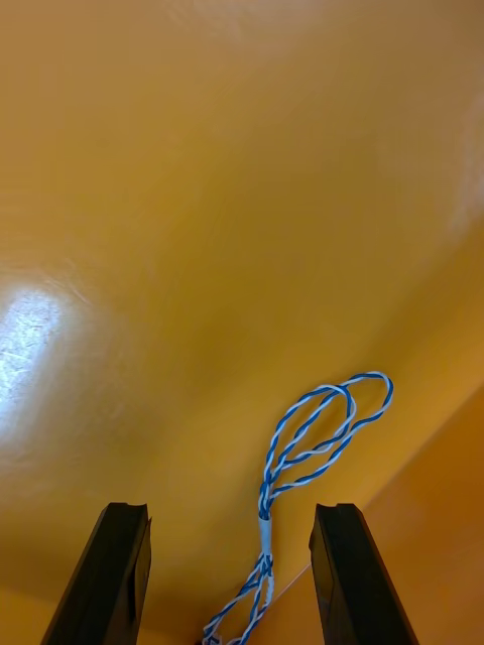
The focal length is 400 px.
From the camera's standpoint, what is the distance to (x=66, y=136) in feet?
0.34

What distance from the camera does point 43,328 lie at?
0.12 metres

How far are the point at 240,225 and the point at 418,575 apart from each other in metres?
0.14

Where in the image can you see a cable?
(268, 499)

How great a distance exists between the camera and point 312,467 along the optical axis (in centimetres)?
15.3

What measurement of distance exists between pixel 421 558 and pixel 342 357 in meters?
0.08

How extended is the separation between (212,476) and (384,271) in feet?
0.32

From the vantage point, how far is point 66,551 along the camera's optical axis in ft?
0.53

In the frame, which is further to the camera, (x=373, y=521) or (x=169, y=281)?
(x=373, y=521)

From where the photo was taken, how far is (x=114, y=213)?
0.11 m

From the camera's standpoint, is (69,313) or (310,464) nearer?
(69,313)

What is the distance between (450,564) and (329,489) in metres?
0.05

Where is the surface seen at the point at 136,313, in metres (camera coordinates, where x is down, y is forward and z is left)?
(-0.003, 0.124, 0.030)

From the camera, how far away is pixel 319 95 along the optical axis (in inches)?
4.12

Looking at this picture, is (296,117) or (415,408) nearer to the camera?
(296,117)

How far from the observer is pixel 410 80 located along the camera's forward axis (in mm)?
105

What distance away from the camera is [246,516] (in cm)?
16.0

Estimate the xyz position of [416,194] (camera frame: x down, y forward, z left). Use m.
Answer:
(-0.038, 0.117, -0.054)
